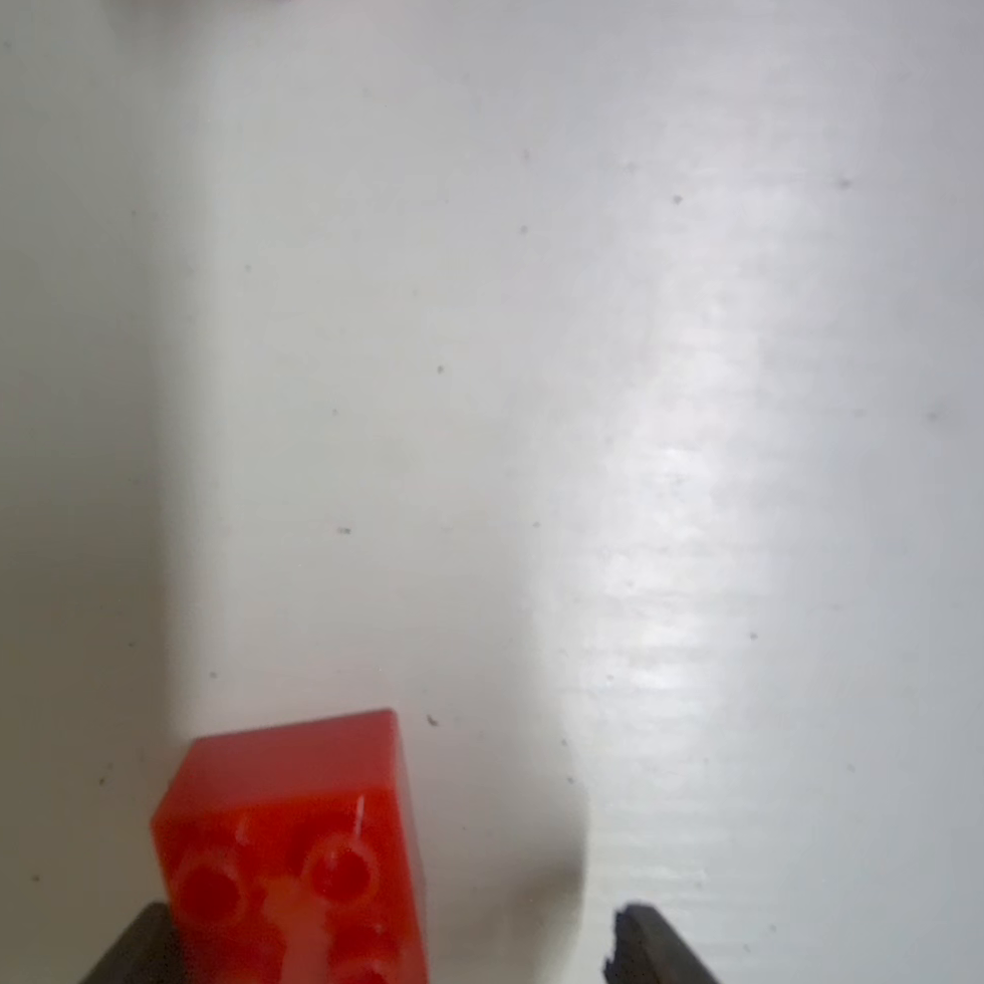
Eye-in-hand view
(1) In the end effector's frame, what displacement reaches the small red studded brick? [cm]
Solution: 1.4 centimetres left; 1.7 centimetres up; 0.4 centimetres back.
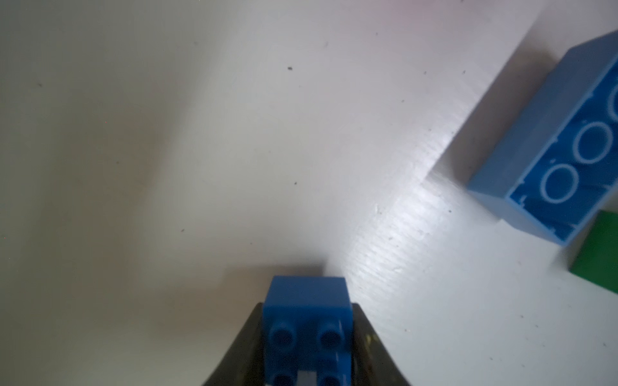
(2) In the end effector's frame, what displacement reaches the longer light-blue brick @ 542,140? [cm]
Solution: 8.0 centimetres right; 6.9 centimetres up; 1.1 centimetres forward.
